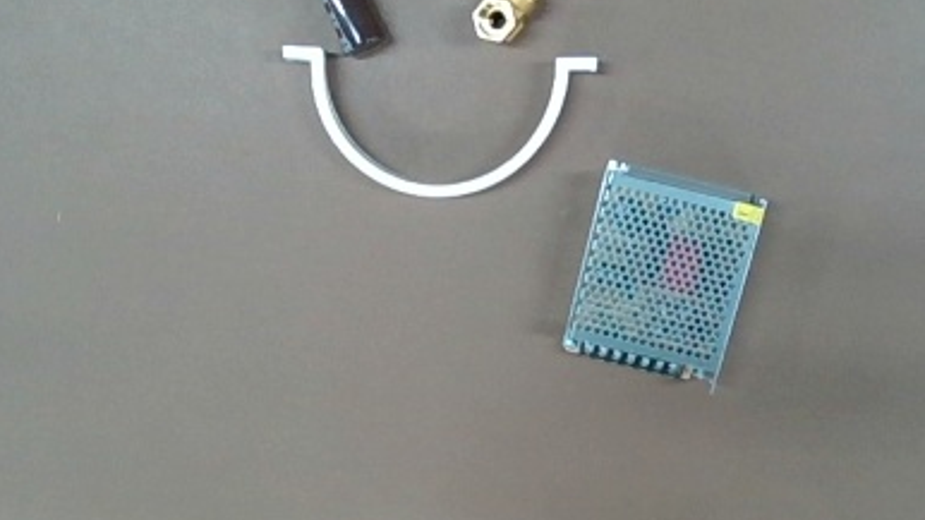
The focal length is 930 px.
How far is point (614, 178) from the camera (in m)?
0.581
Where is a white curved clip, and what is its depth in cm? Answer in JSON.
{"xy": [307, 53], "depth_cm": 58.2}
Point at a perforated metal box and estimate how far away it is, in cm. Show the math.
Pixel: (669, 238)
Opposite edges: (640, 368), (687, 180)
Span in pixels = √((687 − 640)² + (368 − 180)²) = 194 px
Physical span ≈ 12.6 cm
Distance = focal length × physical span / span in pixels = 930 × 12.6 / 194 = 60.4 cm
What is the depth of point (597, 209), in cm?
59.9
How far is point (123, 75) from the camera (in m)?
0.611
